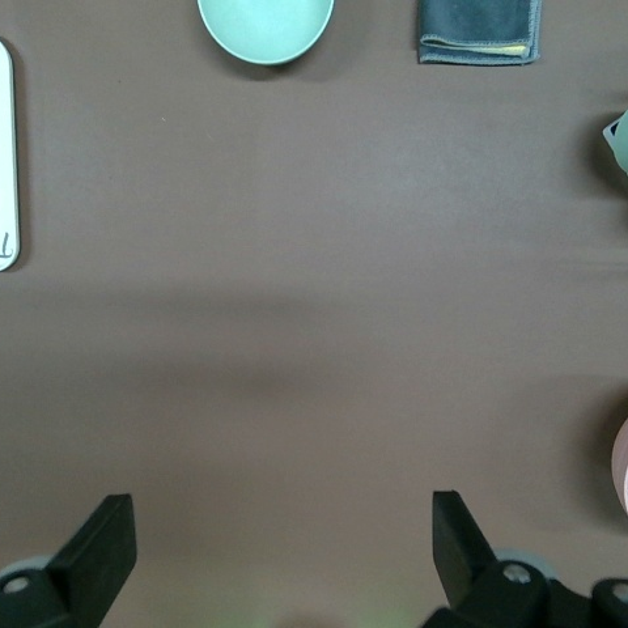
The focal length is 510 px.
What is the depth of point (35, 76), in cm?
56.5
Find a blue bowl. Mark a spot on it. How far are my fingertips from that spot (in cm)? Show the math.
Where the fingertips would meet: pixel (285, 500), depth ≈ 16.4 cm
Blue bowl: pixel (261, 32), depth ≈ 53.6 cm
Forward = object depth − fingertip depth = 53.6 − 16.4 = 37.2 cm
Right of the fingertips ≈ -5.1 cm
Down from the fingertips ≈ -36.3 cm
Straight-line distance = √(forward² + right² + down²) = √(37.2² + (-5.1)² + (-36.3)²) = 52.2 cm
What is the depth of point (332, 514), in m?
0.631
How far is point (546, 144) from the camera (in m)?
0.543
